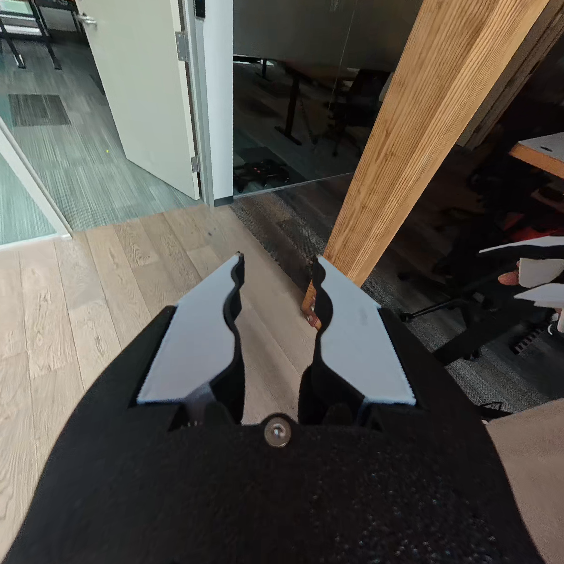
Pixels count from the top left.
**Question:** For this image, determine the depth of the spot at (11, 76). Report lengths in metres. Answer in a sentence.
**Answer:** In this image, the depth of the spot at (11, 76) is roughly 3.00 m.

**Question:** distance camera the spot at (439, 206)
Report lengths in metres. Answer in a sentence.
**Answer:** From the lens, the spot at (439, 206) is about 2.61 m away.

**Question:** Which of these is closer to the viewer: the spot at (205, 404) or the spot at (538, 123)? Answer in a sentence.
**Answer:** In this photo, of the spot at (205, 404) and the spot at (538, 123), the one closer to the camera is the spot at (205, 404).

**Question:** What's nearer the camera in this picture, the spot at (207, 149) or the spot at (471, 362)? Answer in a sentence.
**Answer:** In the comparison between the spot at (207, 149) and the spot at (471, 362), the closer to the camera is the spot at (471, 362).

**Question:** Depth of the spot at (97, 38) from the viewer, in metres? Answer in a sentence.
**Answer:** In this image, the depth of the spot at (97, 38) is roughly 1.55 m.

**Question:** How distant is the spot at (439, 206) from the spot at (538, 123), in metres? Answer in a sentence.
**Answer:** The spot at (439, 206) lies at a distance from the spot at (538, 123) of about 0.95 m.

